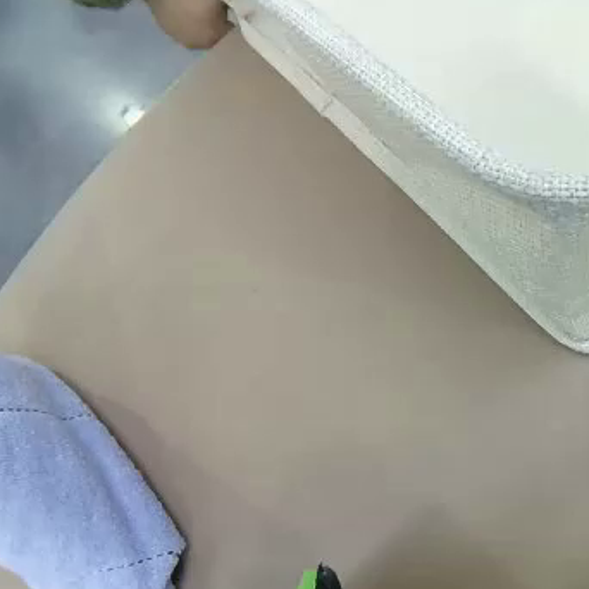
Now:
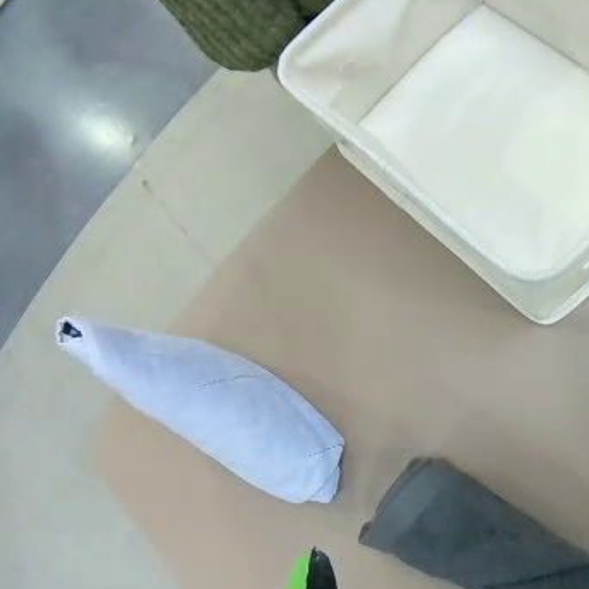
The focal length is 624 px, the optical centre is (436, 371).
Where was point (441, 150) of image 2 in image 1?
[411, 16]
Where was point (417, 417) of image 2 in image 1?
[318, 518]
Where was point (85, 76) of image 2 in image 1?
[88, 42]
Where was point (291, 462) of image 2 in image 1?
[77, 576]
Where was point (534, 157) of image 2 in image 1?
[584, 27]
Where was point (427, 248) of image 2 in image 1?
[368, 186]
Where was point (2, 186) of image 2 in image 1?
out of view
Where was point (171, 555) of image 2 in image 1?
out of view
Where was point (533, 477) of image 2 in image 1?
out of view
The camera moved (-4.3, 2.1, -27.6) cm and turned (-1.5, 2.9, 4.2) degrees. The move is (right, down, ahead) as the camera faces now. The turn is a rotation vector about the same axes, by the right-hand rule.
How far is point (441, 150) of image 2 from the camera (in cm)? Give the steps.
Same point in image 1: (411, 16)
Lens distortion: too large to triangulate
Depth by eye ~ 54.2 cm
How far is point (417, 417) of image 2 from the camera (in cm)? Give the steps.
Same point in image 1: (318, 518)
Lens distortion: small
With the camera's turn undone = (318, 518) rotated by (1.5, -2.9, -4.2) degrees = (296, 512)
Parallax in x = 296 - 417 = -121 px
Pixels from centre = 296 - 436 = -140 px
Depth = (focal length * move right - pixels from centre * move ahead) / parallax = (624 * (-4.3) - (-140) * (-27.6)) / (-121) = (-2683.2 - 3864) / (-121) = -6547.2 / (-121) = 54.1 cm
